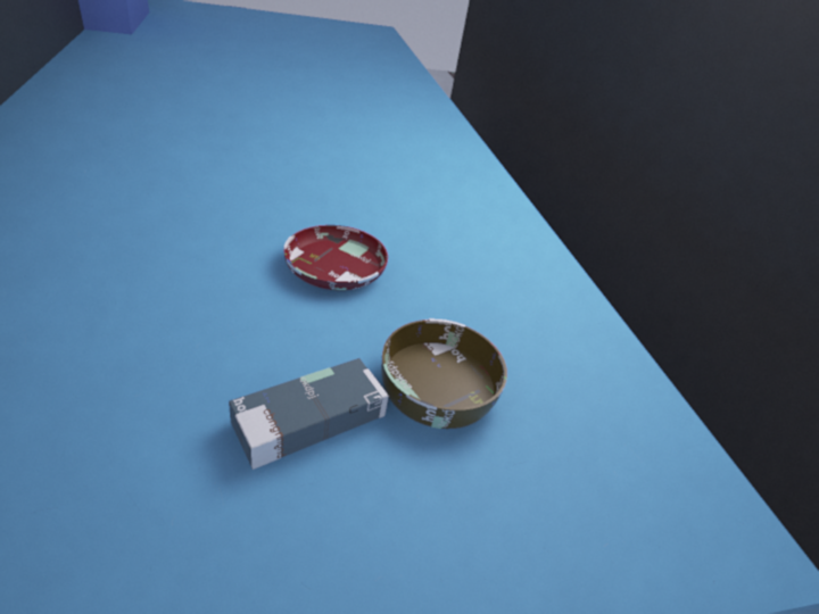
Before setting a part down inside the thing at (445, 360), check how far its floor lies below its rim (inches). ~1.1 inches.
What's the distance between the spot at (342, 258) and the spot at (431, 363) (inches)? ~7.7 inches.
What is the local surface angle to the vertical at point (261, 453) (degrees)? ~0 degrees.
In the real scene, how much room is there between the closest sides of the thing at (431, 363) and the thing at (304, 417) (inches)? ~0.4 inches.
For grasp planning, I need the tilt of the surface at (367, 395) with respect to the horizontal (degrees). ~1 degree.
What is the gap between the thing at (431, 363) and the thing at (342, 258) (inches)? ~3.6 inches.
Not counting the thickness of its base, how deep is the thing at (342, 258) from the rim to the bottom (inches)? ~0.7 inches.
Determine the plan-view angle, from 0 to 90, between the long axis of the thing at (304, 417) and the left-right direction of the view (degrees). ~33 degrees.
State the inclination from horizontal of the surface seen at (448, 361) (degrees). ~0 degrees.
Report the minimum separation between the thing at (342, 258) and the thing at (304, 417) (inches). ~4.8 inches.
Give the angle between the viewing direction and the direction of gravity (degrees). ~52 degrees.
